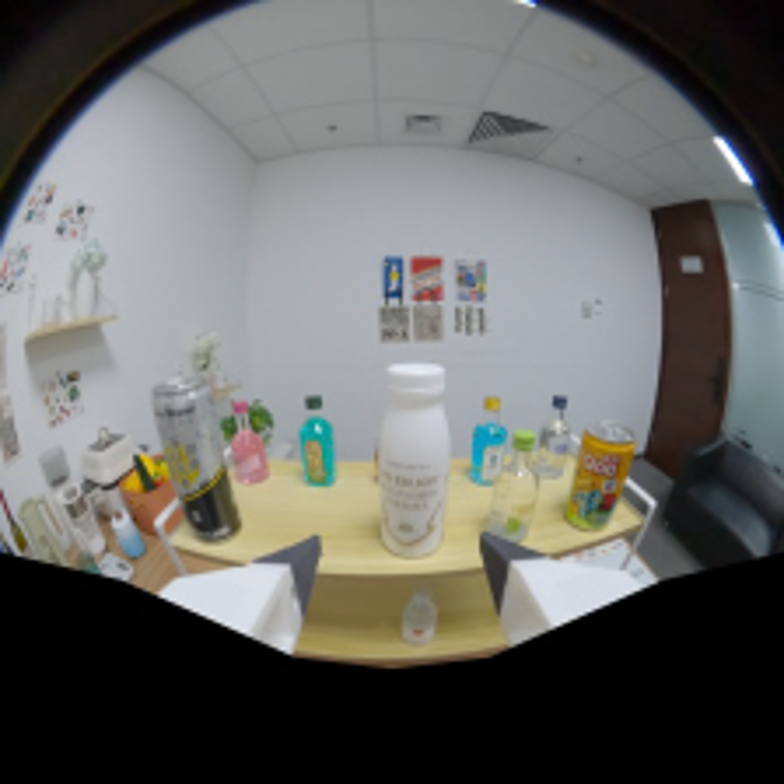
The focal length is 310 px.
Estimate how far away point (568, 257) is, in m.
1.86
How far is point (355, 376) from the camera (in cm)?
206.1
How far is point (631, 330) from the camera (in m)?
2.00
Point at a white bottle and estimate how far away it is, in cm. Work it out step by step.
Position in the image: (414, 449)
Endpoints: (379, 460), (449, 460)
Apparent size = 449 - 379 = 70 px
Physical size ≈ 4.8 cm
Distance = focal length * physical size / apparent size = 310 * 4.8 / 70 = 21.3 cm
